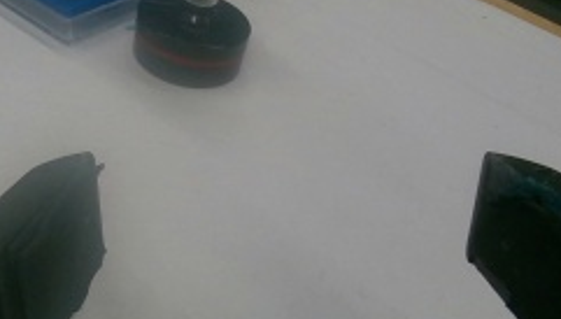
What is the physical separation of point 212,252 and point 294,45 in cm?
15.2

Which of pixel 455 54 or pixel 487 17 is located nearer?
pixel 455 54

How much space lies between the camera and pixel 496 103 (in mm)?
303

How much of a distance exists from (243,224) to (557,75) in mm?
280

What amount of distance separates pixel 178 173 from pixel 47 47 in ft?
0.297

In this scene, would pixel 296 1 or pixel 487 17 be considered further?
pixel 487 17

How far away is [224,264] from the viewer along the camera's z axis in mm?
165

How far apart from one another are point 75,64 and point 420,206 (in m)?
0.160

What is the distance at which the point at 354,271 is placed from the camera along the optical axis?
179 mm

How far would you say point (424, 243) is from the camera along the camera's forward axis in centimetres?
20.0

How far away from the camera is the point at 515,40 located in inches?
14.95

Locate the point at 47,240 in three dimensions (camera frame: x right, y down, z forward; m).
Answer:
(-0.034, 0.012, 0.071)

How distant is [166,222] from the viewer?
0.169m

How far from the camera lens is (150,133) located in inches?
7.80

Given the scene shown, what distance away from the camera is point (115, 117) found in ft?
0.654

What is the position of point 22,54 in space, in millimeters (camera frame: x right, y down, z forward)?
(-111, -45, 210)

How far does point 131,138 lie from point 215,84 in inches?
2.12

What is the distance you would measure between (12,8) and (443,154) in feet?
0.706

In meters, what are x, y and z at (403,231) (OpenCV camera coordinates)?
(0.048, 0.028, 0.201)

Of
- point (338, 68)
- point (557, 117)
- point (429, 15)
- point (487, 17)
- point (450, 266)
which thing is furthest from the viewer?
point (487, 17)

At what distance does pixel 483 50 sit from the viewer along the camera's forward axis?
0.352 meters

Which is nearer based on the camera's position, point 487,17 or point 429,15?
point 429,15

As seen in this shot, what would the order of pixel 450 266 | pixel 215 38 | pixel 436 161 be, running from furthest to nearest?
pixel 436 161
pixel 215 38
pixel 450 266
